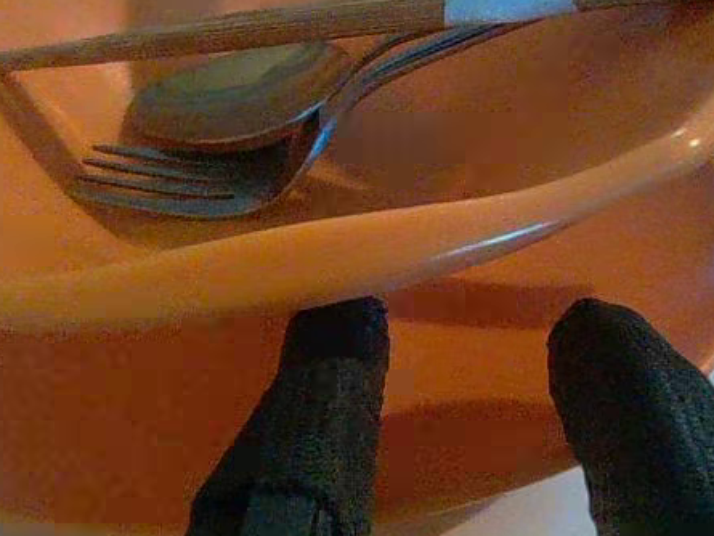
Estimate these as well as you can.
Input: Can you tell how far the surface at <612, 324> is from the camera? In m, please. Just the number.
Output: 0.081
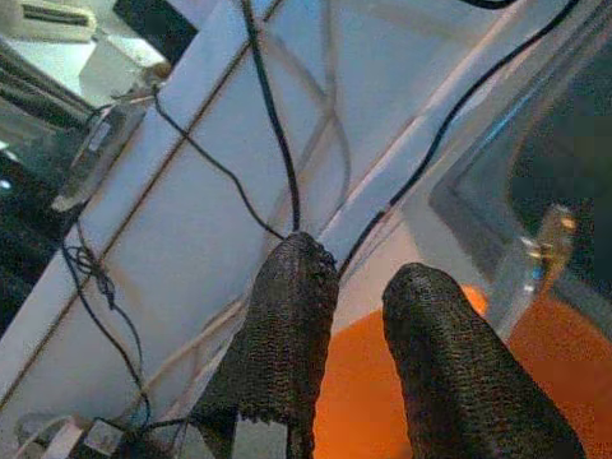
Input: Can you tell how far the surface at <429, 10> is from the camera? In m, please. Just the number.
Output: 0.451
